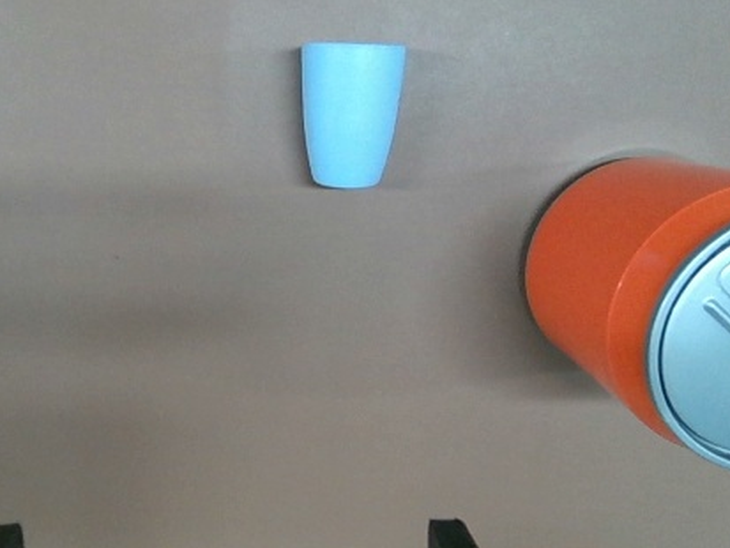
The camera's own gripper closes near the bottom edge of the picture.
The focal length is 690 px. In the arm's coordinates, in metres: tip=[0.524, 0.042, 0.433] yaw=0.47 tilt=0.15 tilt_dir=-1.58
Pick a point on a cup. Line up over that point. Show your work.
Cup: pixel (352, 80)
Going straight down, the gripper lands at: (289, 227)
Error right in the image ≈ 0.048 m
Error up in the image ≈ 0.119 m
Image right, in the arm's axes = (cos(yaw), sin(yaw)) = (cos(0.47), sin(0.47)) = (0.892, 0.453)
Image up, in the arm's axes = (-sin(yaw), cos(yaw)) = (-0.453, 0.892)
Move = error right * image right + error up * image up = 0.048 * (0.892, 0.453) + 0.119 * (-0.453, 0.892) = (-0.011, 0.128) m
New position = tip + move = (0.524, 0.042) + (-0.011, 0.128) = (0.513, 0.170) m
Length of the move = sqrt((-0.011)^2 + 0.128^2) = 0.128 m
Lined up before the move (within 0.02 m)? 0.128 >= 0.02, so no
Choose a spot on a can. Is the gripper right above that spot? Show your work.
Can: pixel (679, 278)
Going straight down, the gripper lands at: (289, 227)
Error right in the image ≈ 0.225 m
Error up in the image ≈ 0.007 m (measured parallel to the ground, though from here the point appears below the landing spot)
Image right, in the arm's axes = (cos(yaw), sin(yaw)) = (cos(0.47), sin(0.47)) = (0.892, 0.453)
Image up, in the arm's axes = (-sin(yaw), cos(yaw)) = (-0.453, 0.892)
Move = error right * image right + error up * image up = 0.225 * (0.892, 0.453) + 0.007 * (-0.453, 0.892) = (0.198, 0.108) m
New position = tip + move = (0.524, 0.042) + (0.198, 0.108) = (0.722, 0.150) m
Length of the move = sqrt(0.198^2 + 0.108^2) = 0.226 m
Lined up (within 0.02 m)? 0.226 >= 0.02, so no
